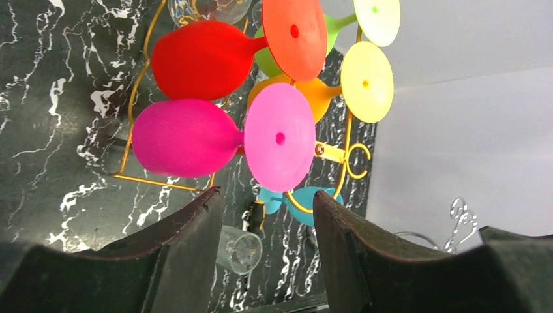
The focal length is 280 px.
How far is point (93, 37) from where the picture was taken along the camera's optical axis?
1.325 feet

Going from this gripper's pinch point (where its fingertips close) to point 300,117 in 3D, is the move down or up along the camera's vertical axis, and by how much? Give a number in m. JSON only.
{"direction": "up", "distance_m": 0.049}

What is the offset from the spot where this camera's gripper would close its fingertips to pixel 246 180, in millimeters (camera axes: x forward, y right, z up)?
(456, -50, -27)

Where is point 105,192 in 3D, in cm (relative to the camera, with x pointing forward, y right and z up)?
(42.2, -24.9, -4.9)

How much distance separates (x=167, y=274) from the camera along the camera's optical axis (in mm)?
69

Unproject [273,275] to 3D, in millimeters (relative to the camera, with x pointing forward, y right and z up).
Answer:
(672, 5, -278)

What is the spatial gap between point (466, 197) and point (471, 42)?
1.378ft

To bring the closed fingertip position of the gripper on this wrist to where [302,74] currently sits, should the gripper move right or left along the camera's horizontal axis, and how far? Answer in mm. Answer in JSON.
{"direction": "right", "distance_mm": 26}

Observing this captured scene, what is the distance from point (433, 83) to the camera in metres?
0.929

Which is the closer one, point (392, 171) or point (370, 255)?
point (370, 255)

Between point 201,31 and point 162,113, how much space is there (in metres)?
0.083

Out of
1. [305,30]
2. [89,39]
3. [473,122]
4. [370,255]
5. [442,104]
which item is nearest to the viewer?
[370,255]

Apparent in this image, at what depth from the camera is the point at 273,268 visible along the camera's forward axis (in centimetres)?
67.1

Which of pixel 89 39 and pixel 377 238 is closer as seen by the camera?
pixel 377 238

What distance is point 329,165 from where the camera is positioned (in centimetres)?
81.4

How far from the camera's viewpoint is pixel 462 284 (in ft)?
0.123

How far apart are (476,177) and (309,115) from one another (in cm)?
79.6

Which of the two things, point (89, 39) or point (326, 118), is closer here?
point (89, 39)

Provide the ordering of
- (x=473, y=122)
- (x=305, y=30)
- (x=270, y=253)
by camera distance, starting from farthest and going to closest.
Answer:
(x=473, y=122), (x=270, y=253), (x=305, y=30)

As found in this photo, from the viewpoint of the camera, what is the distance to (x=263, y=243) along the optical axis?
0.644 metres

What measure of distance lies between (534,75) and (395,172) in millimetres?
439

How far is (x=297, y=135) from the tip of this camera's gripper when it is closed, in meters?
0.075

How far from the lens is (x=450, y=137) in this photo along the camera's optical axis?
85.5 cm

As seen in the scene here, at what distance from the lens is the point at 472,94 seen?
2.759 ft

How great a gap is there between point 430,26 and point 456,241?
0.584 metres

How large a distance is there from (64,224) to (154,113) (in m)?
0.261

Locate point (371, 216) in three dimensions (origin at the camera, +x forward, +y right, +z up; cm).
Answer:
(97.8, 34.7, -20.0)
